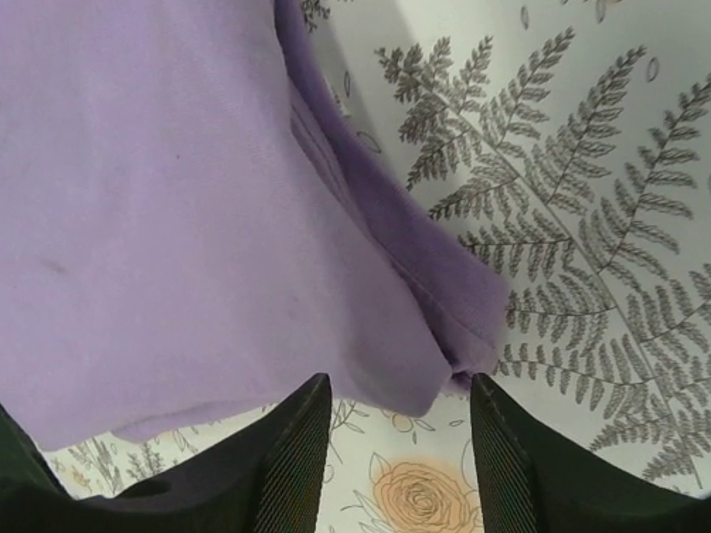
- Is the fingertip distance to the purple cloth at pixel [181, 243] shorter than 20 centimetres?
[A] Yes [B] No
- A
